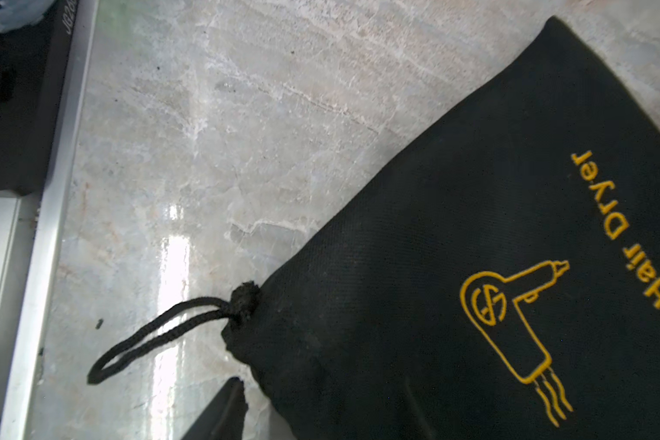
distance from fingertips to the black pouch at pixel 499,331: 87 millimetres
